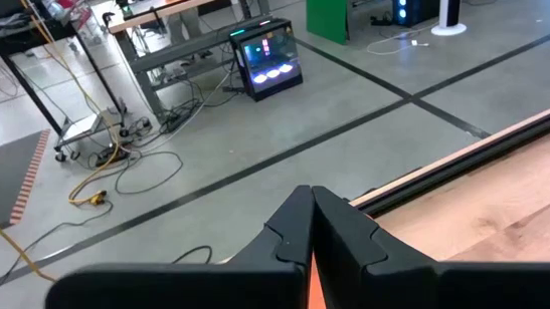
Tell me which of point (194, 22) and point (100, 218) is more distant from the lens.
Options: point (100, 218) | point (194, 22)

point (194, 22)

Tell me which of point (281, 69) and point (176, 93) is more distant from the lens.
Options: point (176, 93) | point (281, 69)

point (176, 93)

Tell me which of point (170, 119) and point (242, 161) is more distant from the lens.
Options: point (242, 161) | point (170, 119)

point (170, 119)

Report the point-to-point distance between point (100, 218) and point (242, 161).
Options: 0.92 m | 3.57 m | 1.81 m

0.92 m

